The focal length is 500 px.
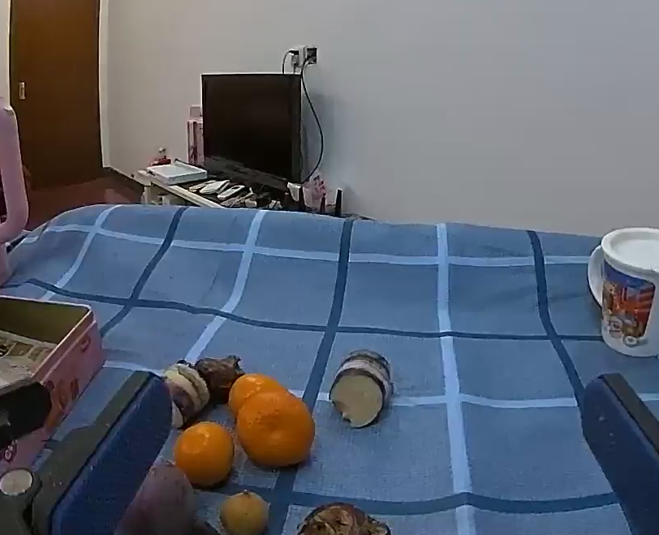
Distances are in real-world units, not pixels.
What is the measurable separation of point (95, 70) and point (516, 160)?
13.265 ft

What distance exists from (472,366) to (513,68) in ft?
3.989

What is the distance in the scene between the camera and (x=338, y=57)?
1845 mm

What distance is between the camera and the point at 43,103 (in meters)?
3.759

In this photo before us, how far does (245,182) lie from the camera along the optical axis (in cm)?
225.9

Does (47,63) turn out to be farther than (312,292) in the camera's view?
Yes

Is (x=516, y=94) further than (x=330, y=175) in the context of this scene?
No

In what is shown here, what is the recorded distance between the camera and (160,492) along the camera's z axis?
0.724ft

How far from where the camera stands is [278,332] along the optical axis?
45.7 centimetres

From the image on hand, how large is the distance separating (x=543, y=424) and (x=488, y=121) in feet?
4.222

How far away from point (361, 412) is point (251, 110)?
1.990m

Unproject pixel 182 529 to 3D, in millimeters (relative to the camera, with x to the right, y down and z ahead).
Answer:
(-78, 136, 225)

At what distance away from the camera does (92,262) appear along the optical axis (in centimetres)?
54.1

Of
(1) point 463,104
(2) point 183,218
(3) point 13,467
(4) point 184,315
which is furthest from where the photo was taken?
(1) point 463,104

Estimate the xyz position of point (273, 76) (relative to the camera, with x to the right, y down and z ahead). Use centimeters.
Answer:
(-24.5, -78.7, 195.7)

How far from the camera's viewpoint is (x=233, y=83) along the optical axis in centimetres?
218.2

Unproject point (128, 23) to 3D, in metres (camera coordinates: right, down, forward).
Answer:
(-1.656, -1.911, 3.418)

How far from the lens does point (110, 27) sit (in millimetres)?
3774

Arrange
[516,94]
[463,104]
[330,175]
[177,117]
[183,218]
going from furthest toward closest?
[177,117] > [330,175] > [463,104] > [516,94] > [183,218]

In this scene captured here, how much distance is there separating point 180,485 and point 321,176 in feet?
6.259

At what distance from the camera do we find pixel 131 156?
379.1 cm

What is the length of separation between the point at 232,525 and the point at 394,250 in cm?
35.7
